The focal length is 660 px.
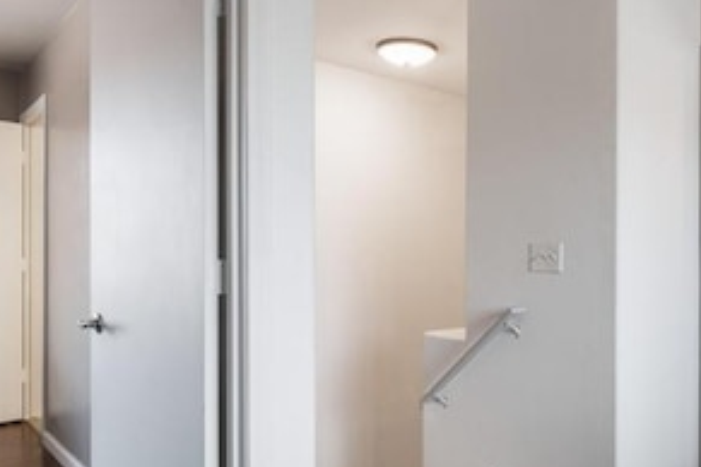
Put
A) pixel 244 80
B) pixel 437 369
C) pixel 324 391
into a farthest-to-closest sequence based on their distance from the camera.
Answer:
pixel 324 391
pixel 437 369
pixel 244 80

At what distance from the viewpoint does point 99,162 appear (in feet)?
8.03

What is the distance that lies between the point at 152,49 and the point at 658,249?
1.98m

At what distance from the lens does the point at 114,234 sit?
231cm

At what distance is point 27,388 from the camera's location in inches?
197

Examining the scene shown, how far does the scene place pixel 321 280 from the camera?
14.7 ft

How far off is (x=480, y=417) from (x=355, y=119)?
2.39m

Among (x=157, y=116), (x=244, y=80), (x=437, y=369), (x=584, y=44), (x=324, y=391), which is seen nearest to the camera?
(x=244, y=80)

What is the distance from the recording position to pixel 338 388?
14.9ft

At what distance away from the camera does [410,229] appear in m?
4.84

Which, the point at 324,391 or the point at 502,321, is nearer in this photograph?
the point at 502,321

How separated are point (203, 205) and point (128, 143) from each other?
0.56 meters

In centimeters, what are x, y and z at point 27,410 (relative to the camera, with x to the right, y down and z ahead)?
(-214, 123, 500)

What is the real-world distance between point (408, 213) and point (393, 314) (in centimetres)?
75

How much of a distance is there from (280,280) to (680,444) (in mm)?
1990

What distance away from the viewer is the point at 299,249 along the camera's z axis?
181 centimetres

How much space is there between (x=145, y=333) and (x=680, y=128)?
7.32 ft

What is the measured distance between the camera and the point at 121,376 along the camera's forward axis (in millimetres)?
2250

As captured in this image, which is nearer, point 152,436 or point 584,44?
point 152,436

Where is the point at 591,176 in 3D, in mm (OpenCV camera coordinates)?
(959, -225, 2482)

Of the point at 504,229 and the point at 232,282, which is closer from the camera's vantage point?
the point at 232,282

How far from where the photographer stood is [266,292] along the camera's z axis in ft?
5.78

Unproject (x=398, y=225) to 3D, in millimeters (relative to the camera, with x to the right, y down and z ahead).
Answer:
(380, -55, 4799)
